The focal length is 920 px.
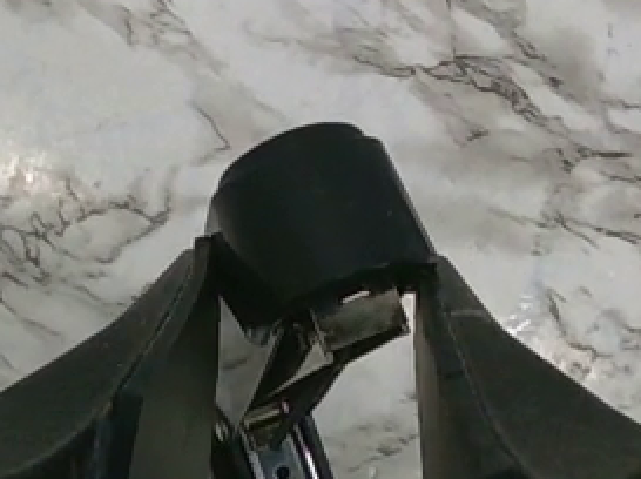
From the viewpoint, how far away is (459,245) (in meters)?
0.30

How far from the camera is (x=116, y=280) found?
26.8cm

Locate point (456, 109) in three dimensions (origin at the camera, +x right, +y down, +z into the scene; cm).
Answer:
(4.5, -4.3, 30.0)

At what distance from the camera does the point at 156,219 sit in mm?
272

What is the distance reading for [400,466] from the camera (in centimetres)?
28.8

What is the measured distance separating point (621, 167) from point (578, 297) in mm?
48

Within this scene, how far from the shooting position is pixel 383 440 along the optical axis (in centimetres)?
28.7

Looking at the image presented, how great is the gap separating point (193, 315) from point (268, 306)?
0.02 m

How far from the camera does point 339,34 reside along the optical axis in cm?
29.0

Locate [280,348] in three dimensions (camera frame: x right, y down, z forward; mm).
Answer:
(-6, 18, 154)

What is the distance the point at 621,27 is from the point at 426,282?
22.5 cm

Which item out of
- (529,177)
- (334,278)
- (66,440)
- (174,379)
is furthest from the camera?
(529,177)

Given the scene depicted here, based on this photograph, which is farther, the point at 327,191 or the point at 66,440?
the point at 327,191

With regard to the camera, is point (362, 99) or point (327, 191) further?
point (362, 99)

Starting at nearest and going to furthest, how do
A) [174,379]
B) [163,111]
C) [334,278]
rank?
[174,379], [334,278], [163,111]

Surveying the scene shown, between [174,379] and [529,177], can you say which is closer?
[174,379]

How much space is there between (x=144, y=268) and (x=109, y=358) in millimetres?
171

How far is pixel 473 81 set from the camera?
302 mm

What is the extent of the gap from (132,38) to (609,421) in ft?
0.72

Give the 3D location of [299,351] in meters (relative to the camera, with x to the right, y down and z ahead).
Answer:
(-0.003, 0.018, 0.153)

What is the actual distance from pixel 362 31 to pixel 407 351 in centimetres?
10.2

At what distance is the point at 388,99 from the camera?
294mm

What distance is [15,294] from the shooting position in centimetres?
26.0
